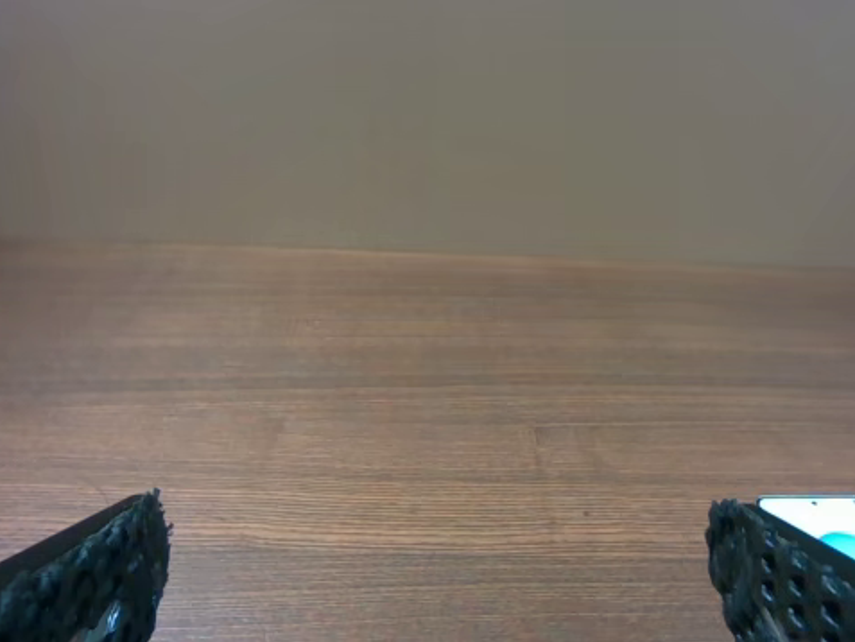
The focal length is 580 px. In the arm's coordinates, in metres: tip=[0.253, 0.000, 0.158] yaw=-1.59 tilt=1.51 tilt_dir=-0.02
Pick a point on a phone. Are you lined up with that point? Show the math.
Phone: at (841, 520)
Going straight down, the gripper lands: below the image
Error right in the image ≈ 0.225 m
Error up in the image ≈ 0.158 m
Image right, in the arm's axes = (cos(yaw), sin(yaw)) = (cos(-1.59), sin(-1.59)) = (-0.019, -1.000)
Image up, in the arm's axes = (-sin(yaw), cos(yaw)) = (1.000, -0.019)
Move = error right × image right + error up × image up = 0.225 × (-0.019, -1.000) + 0.158 × (1.000, -0.019) = (0.154, -0.228) m
Goal = tip + move = (0.253, 0.000) + (0.154, -0.228) = (0.407, -0.228) m
Distance to move = √(0.154² + (-0.228)²) = 0.275 m
Lined up (within 0.02 m)? 0.275 ≥ 0.02, so no
